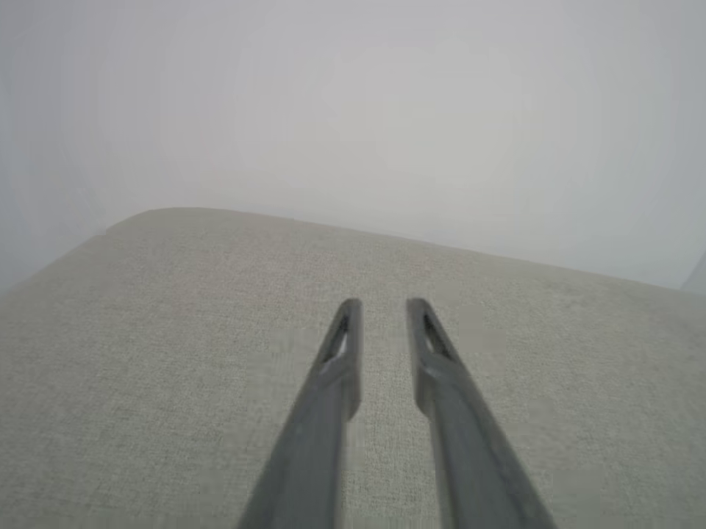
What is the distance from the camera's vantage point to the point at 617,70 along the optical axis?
477 mm

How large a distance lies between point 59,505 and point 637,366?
1.344 ft

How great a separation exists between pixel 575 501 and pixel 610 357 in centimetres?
14.1

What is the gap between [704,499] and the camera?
0.204m

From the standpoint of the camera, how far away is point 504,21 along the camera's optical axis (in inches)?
18.07

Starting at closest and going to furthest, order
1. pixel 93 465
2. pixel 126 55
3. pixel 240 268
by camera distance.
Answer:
pixel 93 465
pixel 240 268
pixel 126 55

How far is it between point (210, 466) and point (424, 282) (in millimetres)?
244

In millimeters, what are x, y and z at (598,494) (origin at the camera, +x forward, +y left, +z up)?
(209, -153, -145)

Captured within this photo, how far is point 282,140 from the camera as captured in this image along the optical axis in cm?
57.0

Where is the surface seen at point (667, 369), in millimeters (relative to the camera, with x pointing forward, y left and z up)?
(285, -275, -94)

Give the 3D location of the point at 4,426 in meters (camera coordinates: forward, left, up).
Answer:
(0.221, 0.204, -0.095)

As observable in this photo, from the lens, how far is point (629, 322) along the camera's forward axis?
0.336 meters

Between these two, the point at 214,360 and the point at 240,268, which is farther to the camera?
the point at 240,268

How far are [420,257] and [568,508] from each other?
0.271 metres

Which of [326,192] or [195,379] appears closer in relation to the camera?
[195,379]

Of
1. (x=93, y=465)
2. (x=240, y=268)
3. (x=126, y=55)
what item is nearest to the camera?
(x=93, y=465)

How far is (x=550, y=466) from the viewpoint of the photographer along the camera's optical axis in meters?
0.220

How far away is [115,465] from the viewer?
0.210 meters

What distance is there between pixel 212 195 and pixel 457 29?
462 millimetres

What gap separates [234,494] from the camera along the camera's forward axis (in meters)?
0.202

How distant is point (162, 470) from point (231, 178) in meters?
0.486

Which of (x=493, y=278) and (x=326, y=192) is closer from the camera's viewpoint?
(x=493, y=278)

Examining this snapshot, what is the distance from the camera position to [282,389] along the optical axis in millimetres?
254
